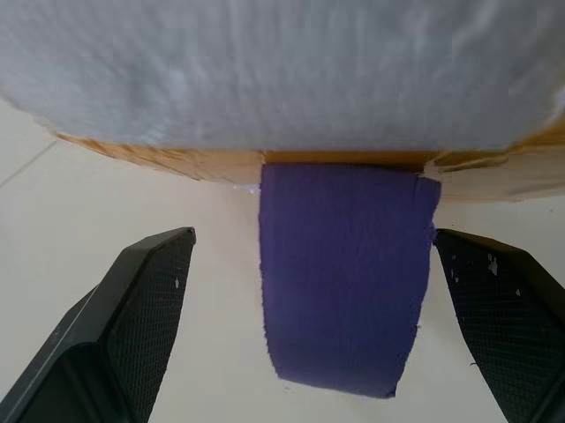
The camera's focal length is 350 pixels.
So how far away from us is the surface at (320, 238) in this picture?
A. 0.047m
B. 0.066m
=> B
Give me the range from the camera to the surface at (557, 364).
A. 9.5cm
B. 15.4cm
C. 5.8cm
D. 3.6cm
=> C
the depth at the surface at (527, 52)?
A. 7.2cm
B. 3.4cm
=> B
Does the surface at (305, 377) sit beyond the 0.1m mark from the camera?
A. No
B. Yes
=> A
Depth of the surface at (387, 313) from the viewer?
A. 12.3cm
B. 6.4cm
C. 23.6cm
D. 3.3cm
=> B
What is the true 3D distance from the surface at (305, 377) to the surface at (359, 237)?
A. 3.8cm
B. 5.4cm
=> A
